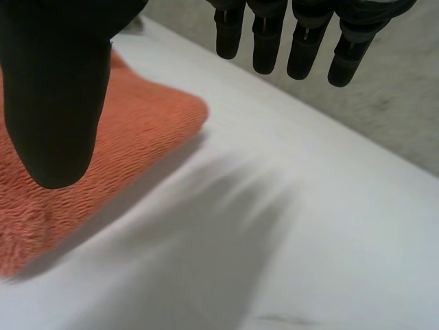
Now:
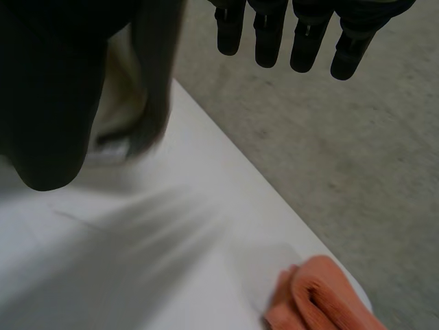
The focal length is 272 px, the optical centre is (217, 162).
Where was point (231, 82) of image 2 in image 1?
[324, 57]
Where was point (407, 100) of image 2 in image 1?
out of view
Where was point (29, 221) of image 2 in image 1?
out of view
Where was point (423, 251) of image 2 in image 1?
out of view
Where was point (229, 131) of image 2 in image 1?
[336, 114]
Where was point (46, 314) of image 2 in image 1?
out of view
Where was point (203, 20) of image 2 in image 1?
out of view
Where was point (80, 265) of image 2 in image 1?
out of view
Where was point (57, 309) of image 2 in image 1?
out of view
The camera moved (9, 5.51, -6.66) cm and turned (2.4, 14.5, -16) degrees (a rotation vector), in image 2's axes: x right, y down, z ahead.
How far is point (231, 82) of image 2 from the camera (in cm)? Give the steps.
Match in image 1: (324, 57)
Lens distortion: small
With the camera's turn undone = (324, 57) rotated by (-2.4, -14.5, 16) degrees = (271, 98)
Disparity in x = 271 - 231 = 40 px
Pixels from centre = 271 - 217 = 54 px
Depth = (focal length * move right - pixels from centre * move ahead) / disparity = (272 * 9 - 54 * (-6.66)) / 40 = (2448 - (-359.64)) / 40 = 2807.64 / 40 = 70.2 cm
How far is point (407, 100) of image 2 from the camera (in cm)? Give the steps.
Match in image 1: out of view, so can't triangulate
Depth by eye ≈ 54.6 cm
